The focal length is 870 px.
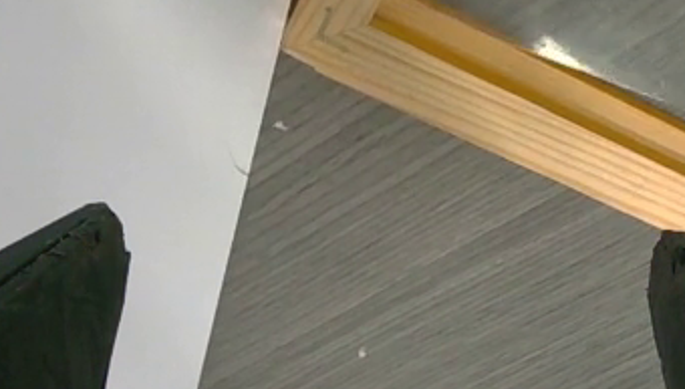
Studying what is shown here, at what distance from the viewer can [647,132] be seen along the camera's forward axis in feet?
0.679

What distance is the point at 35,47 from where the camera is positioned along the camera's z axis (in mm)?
205

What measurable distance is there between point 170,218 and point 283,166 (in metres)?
0.033

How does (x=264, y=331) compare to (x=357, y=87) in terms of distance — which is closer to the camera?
(x=357, y=87)

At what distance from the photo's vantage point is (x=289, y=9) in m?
0.198

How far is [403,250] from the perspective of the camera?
230mm

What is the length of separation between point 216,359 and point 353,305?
0.141 ft

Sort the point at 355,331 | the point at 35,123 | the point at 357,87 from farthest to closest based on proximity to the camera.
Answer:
1. the point at 355,331
2. the point at 35,123
3. the point at 357,87

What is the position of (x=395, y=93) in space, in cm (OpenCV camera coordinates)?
(1.2, -2.2, 18.8)

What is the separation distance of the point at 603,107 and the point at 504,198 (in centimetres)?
3.5

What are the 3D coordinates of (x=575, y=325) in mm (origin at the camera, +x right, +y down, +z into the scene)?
(65, 36, 241)

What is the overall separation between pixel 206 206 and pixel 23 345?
114mm

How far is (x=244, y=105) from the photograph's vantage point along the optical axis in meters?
0.210

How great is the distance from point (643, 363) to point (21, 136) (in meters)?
0.178

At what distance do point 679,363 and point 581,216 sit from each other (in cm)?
9.5

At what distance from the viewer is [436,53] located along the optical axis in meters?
0.190

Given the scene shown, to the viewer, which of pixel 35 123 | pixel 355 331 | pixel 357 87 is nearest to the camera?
pixel 357 87

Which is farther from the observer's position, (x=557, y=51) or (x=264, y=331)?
(x=264, y=331)

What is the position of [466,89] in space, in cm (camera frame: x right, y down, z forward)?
(2.7, -2.3, 18.8)

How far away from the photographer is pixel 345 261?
9.14 inches

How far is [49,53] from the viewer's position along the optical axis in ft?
0.674

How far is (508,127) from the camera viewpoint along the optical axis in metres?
0.192
